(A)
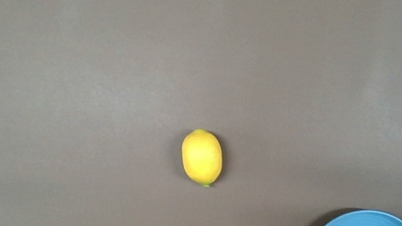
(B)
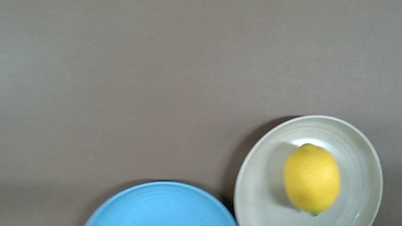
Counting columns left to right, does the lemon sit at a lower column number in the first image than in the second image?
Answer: yes
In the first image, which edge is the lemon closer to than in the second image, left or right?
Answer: left
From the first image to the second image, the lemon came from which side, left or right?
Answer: left
